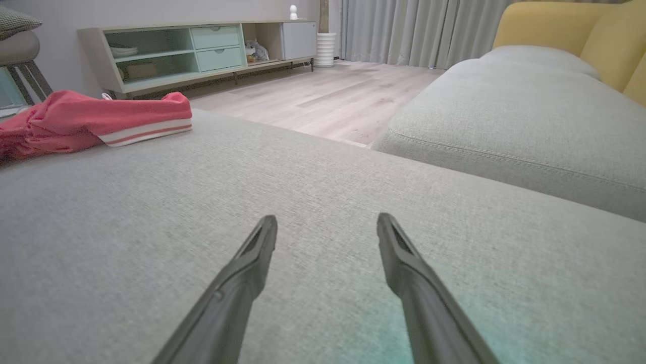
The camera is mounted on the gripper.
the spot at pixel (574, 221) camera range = 17.6 cm
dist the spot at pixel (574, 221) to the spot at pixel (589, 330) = 10.8 cm
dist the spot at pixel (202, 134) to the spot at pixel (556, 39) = 262.1 cm
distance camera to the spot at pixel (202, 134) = 31.0 cm
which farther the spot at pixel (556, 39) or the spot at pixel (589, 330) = the spot at pixel (556, 39)
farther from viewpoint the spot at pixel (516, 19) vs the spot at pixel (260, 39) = the spot at pixel (260, 39)
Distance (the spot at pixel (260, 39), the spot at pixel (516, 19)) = 223.7 cm
